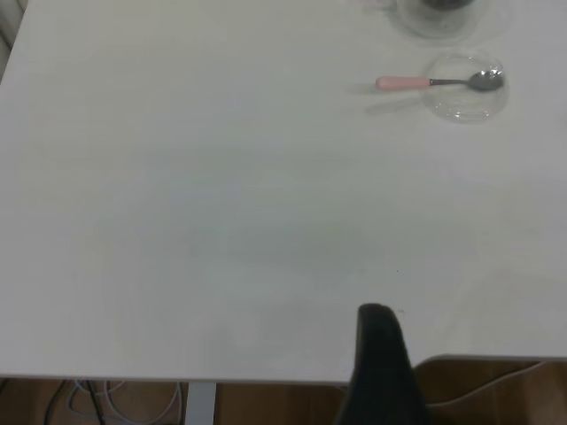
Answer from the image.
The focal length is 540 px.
Question: is point [543, 339] more distant from the lens than point [363, 44]
Answer in JSON.
Answer: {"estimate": false}

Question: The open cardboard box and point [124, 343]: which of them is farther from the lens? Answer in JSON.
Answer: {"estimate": null}

